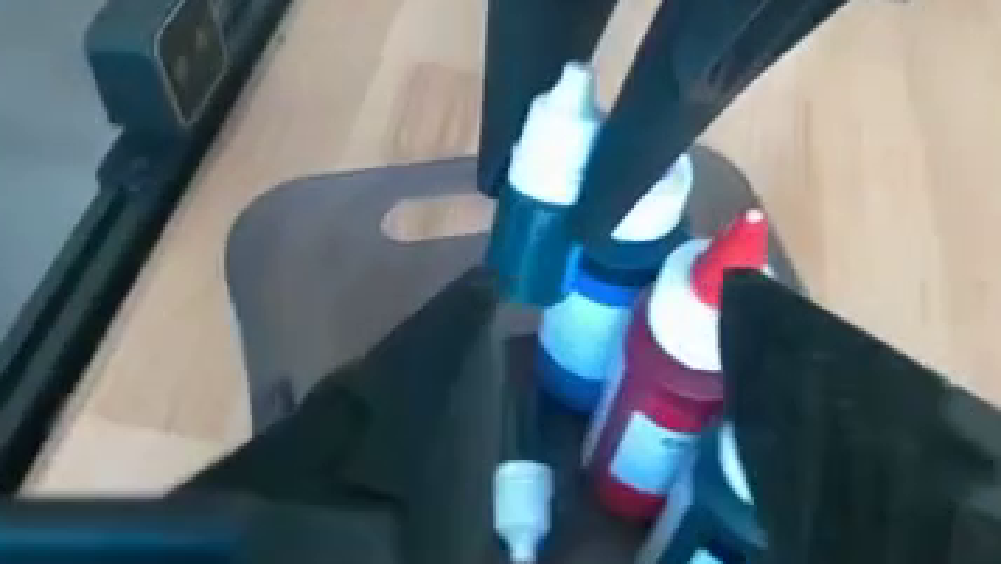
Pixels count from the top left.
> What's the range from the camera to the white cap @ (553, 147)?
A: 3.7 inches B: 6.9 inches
B
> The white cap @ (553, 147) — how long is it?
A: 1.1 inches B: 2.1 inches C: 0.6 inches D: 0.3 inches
A
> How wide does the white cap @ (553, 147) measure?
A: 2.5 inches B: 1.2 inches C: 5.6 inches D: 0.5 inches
D
